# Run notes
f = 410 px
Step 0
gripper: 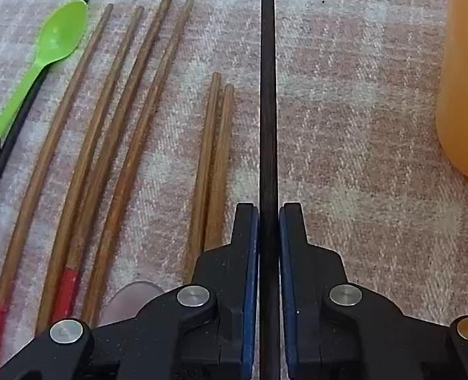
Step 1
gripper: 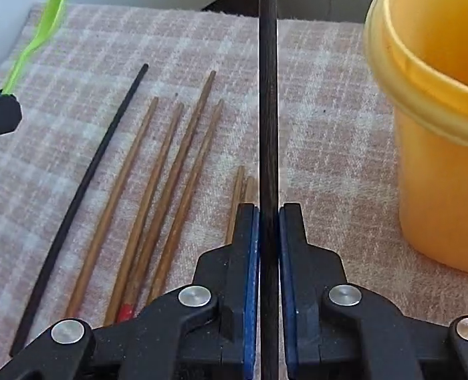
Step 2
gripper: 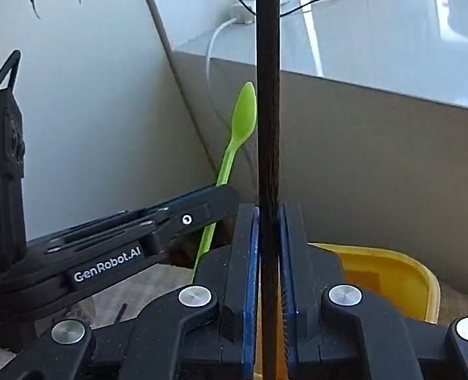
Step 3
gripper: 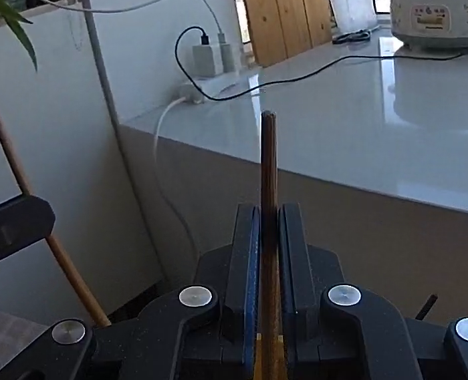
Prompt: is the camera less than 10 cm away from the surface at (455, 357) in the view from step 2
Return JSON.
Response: {"estimate": true}

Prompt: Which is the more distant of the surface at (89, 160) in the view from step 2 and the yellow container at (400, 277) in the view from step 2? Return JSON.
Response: {"estimate": "surface at (89, 160) in the view from step 2"}

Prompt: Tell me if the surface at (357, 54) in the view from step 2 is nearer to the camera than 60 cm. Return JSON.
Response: {"estimate": true}

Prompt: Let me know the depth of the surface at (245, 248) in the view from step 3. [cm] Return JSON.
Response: {"estimate_cm": 10.2}

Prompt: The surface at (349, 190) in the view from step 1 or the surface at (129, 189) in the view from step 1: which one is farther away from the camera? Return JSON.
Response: {"estimate": "surface at (129, 189) in the view from step 1"}

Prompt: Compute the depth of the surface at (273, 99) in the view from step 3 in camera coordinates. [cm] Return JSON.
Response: {"estimate_cm": 60.4}

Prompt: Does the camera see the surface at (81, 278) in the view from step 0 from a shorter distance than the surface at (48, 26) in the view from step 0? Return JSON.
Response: {"estimate": true}

